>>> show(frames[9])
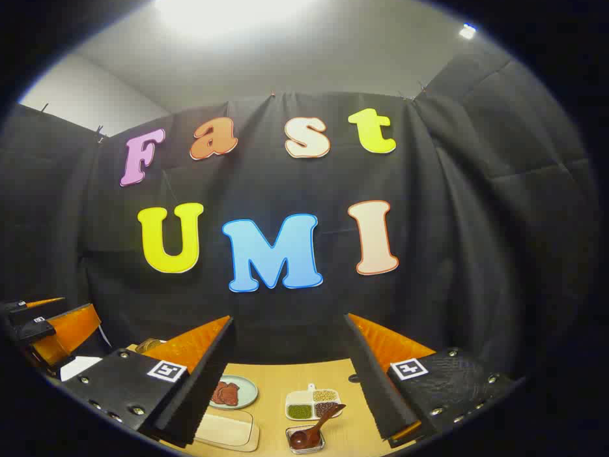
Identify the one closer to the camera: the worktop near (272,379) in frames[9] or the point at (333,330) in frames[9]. the worktop near (272,379) in frames[9]
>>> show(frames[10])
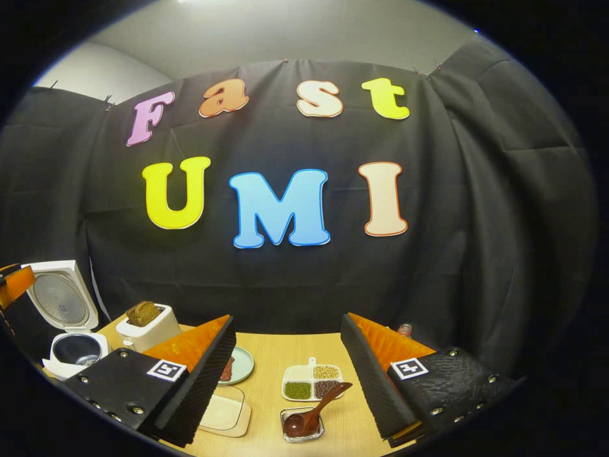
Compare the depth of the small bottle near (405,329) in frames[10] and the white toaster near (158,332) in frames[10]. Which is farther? the white toaster
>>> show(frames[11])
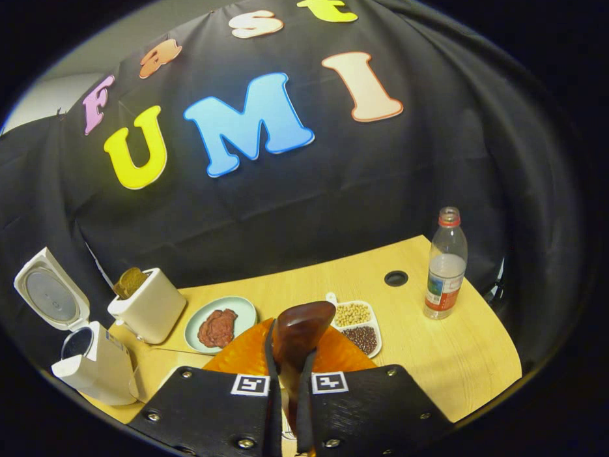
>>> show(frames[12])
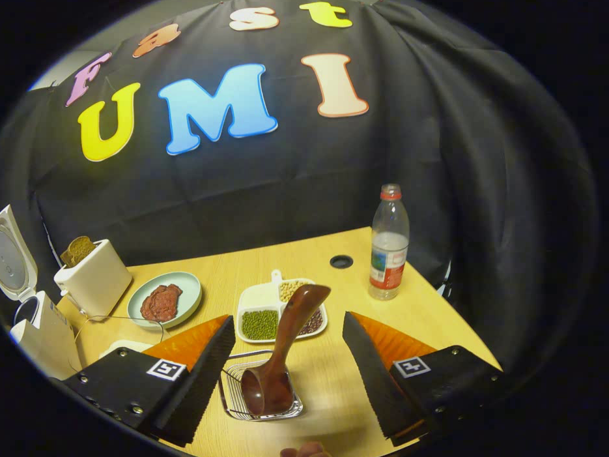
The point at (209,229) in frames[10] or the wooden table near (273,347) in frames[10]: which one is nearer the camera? the wooden table near (273,347) in frames[10]
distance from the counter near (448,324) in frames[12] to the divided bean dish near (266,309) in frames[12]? 331 millimeters
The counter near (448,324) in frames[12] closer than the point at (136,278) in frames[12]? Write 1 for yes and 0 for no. 1
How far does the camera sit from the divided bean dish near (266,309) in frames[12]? 347 millimeters
